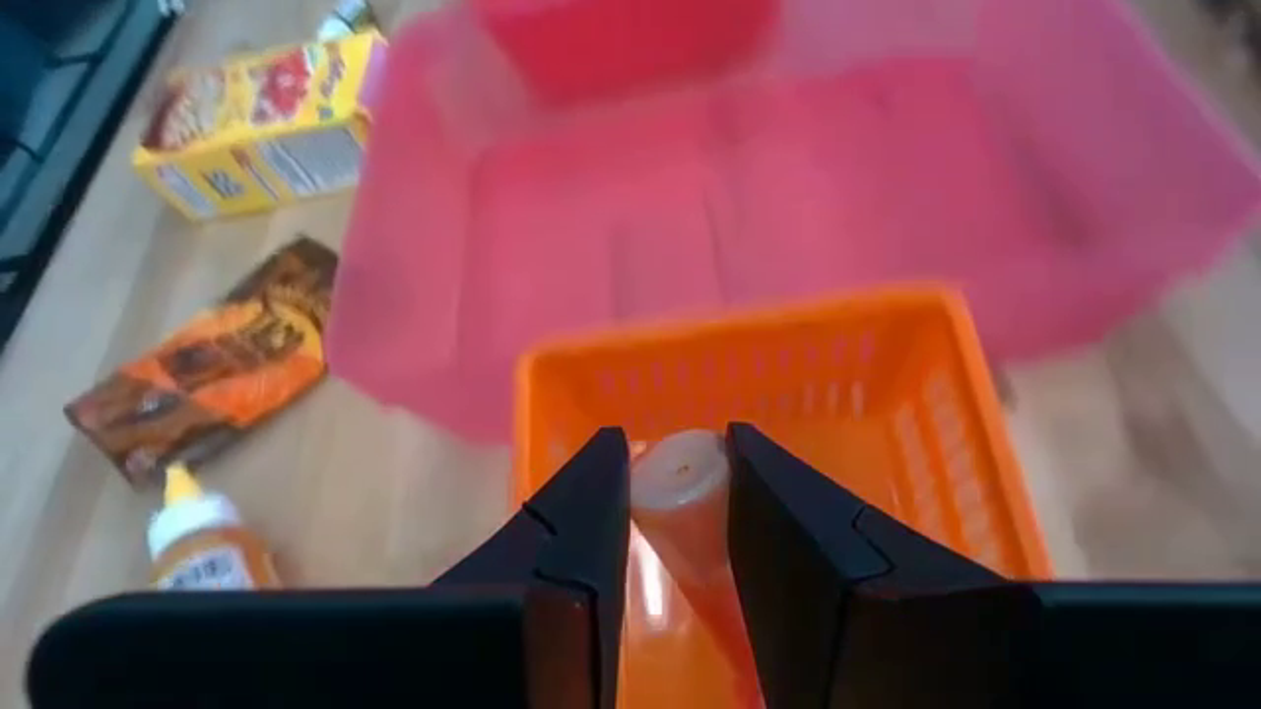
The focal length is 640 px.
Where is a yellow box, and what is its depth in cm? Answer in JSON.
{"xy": [251, 144], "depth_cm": 30.4}
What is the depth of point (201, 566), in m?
0.201
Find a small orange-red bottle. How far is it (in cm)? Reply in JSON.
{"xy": [207, 552], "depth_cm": 20.5}
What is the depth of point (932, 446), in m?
0.174
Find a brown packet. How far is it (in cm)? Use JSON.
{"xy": [182, 400], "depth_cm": 25.3}
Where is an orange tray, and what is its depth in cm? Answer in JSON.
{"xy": [852, 373], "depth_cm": 18.0}
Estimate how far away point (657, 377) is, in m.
0.178
